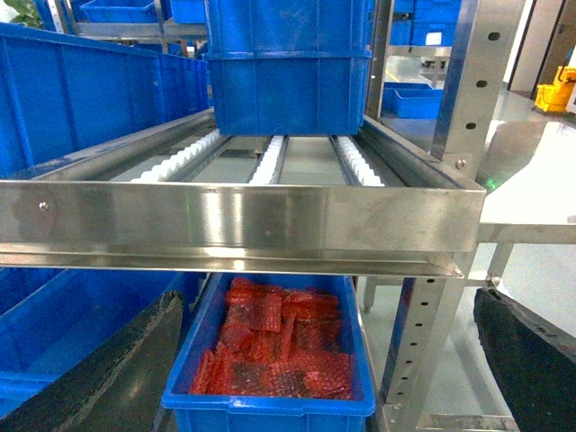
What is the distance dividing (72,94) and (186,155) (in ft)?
0.590

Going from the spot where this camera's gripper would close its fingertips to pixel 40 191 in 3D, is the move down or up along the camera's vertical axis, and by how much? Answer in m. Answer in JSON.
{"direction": "up", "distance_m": 0.056}

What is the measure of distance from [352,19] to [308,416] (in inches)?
28.74

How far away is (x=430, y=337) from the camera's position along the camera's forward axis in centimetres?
68.9

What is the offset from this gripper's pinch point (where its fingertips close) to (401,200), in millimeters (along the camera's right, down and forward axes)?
(95, -46, 246)

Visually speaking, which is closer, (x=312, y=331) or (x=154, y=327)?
(x=154, y=327)

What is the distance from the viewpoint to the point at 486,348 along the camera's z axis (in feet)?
0.318

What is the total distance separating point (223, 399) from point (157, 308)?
57.0cm

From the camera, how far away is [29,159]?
0.434 m

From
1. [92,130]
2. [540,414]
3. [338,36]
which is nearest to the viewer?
[540,414]

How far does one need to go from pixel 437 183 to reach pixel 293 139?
49.2cm

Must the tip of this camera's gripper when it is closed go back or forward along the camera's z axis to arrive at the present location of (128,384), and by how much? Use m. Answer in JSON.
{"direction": "back", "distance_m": 0.029}

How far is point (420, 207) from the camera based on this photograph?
35.0 centimetres

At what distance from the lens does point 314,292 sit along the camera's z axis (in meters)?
0.984

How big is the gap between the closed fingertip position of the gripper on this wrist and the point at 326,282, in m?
0.922

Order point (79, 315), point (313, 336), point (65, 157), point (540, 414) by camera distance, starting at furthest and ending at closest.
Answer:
point (79, 315) → point (313, 336) → point (65, 157) → point (540, 414)

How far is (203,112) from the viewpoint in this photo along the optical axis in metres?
1.039

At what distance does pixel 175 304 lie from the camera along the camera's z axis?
92 millimetres

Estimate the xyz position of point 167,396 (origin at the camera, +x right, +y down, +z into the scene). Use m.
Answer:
(-0.206, 0.282, 0.589)

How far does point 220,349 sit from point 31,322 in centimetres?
44.5

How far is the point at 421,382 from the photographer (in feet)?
2.384

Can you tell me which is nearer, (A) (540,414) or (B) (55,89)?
(A) (540,414)

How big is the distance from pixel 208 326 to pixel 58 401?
0.791m

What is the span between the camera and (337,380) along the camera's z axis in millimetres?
706

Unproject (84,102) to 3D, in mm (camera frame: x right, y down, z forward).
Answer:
(-317, -186, 543)

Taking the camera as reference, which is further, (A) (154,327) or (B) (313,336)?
(B) (313,336)

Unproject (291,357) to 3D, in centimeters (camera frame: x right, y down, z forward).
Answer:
(-0.6, 28.6, 77.5)
